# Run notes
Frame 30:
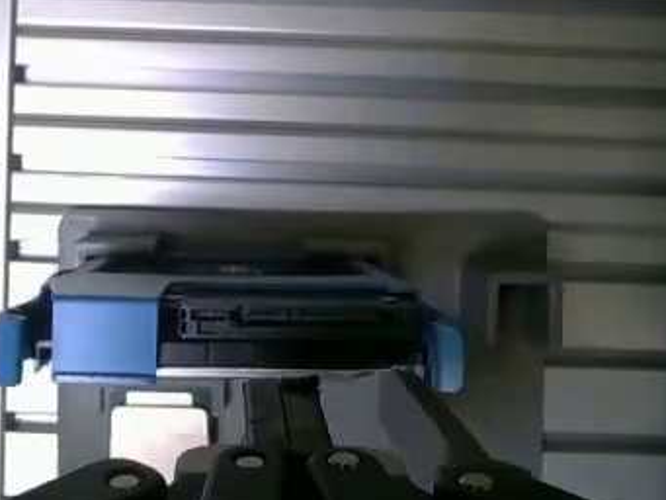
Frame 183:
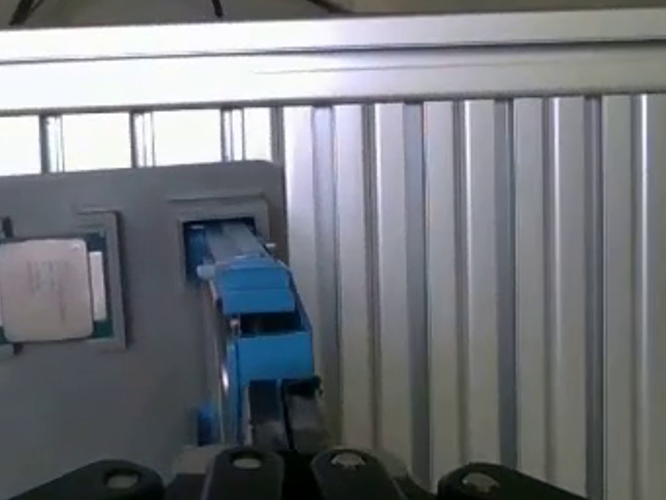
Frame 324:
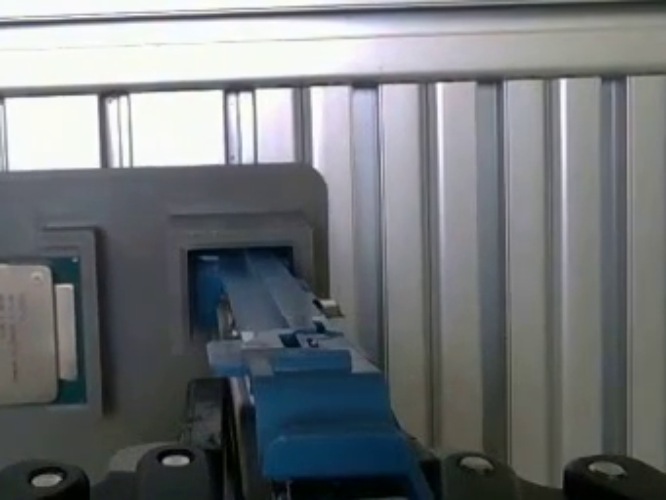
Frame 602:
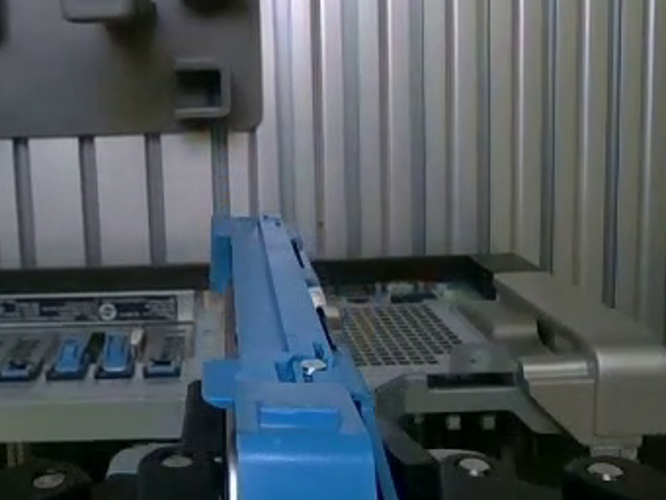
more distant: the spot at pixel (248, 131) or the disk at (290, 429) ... The spot at pixel (248, 131)
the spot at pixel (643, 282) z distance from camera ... 51 cm
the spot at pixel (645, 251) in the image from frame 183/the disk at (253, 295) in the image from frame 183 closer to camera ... The disk at (253, 295) in the image from frame 183
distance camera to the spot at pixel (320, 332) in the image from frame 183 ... 35 cm
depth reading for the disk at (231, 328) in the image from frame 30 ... 20 cm
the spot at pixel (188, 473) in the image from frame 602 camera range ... 12 cm
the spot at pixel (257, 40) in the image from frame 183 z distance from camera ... 33 cm
